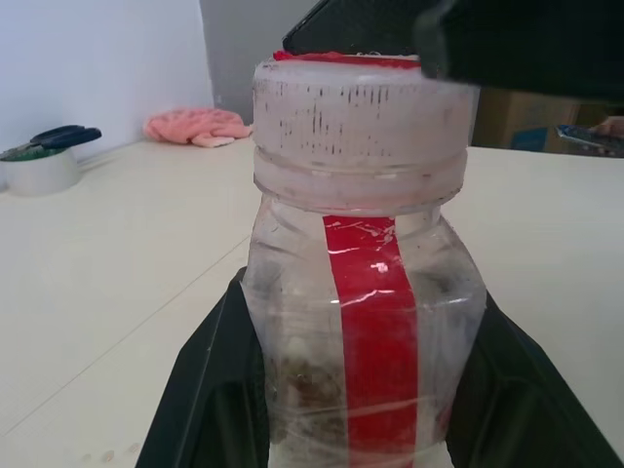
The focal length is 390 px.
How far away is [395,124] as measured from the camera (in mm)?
56

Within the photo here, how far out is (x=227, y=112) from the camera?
28.43 inches

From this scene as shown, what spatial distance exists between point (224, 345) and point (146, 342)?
0.22m

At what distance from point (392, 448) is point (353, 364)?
0.02 meters

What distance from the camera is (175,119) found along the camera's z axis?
26.58 inches

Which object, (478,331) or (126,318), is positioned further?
(126,318)

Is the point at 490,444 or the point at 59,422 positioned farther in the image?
the point at 59,422

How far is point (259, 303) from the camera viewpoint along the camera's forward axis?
65 mm

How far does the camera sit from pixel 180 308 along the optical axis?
28.5 centimetres

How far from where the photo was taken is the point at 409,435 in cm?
6.5

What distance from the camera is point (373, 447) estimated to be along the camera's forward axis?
6.5cm

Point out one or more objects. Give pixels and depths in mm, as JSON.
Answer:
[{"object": "bottle", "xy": [364, 322], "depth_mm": 58}]

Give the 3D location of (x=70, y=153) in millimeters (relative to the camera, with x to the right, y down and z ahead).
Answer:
(-333, -114, 523)

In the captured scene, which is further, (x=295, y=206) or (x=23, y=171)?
(x=23, y=171)

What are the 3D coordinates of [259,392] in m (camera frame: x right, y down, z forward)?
(-0.009, 0.026, 0.065)

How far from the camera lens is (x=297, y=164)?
6.0 centimetres

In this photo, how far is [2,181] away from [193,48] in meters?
0.44
